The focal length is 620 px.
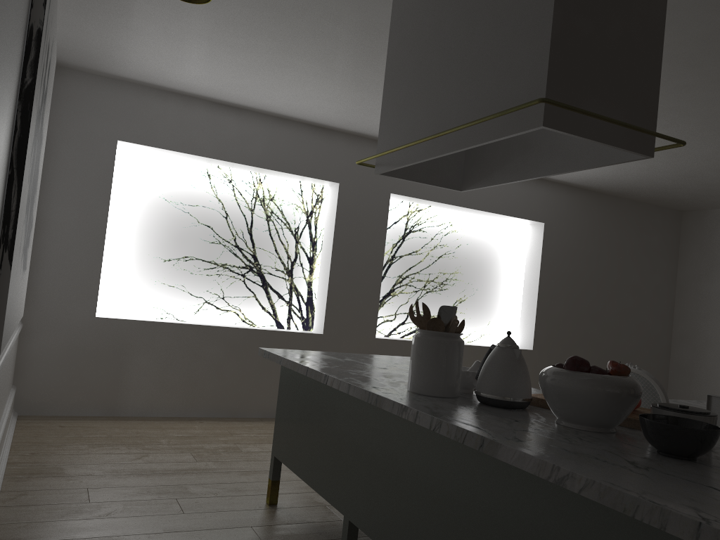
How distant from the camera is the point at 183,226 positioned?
503 centimetres

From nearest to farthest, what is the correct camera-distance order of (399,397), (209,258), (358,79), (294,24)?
(399,397) < (294,24) < (358,79) < (209,258)

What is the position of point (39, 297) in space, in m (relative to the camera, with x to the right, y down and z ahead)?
(-2.16, 0.19, 4.21)

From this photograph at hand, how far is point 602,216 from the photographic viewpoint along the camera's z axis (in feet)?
21.4

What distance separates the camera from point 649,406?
3.13 meters

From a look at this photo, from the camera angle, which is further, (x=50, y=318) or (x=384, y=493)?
(x=50, y=318)

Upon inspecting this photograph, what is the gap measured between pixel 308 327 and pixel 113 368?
170cm

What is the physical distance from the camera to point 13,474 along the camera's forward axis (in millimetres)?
2986

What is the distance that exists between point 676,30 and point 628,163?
254 centimetres

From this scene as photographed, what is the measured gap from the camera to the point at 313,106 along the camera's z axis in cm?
457

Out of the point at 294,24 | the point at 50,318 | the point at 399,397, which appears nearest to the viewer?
the point at 399,397

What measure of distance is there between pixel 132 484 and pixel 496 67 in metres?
2.53

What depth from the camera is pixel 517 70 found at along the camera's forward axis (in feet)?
5.43

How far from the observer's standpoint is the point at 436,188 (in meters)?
5.61

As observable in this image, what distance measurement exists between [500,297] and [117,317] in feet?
12.3

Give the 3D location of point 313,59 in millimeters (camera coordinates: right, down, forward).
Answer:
(-274, -1233, 3651)

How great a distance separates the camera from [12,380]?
3.97 meters

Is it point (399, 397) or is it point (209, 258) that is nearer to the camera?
point (399, 397)

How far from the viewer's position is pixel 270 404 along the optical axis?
4.94 meters

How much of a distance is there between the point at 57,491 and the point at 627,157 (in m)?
2.72

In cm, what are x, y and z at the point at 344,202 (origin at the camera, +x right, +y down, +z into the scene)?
(-13, -57, 521)

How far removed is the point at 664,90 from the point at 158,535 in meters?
3.45

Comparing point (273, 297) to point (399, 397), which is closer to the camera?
point (399, 397)
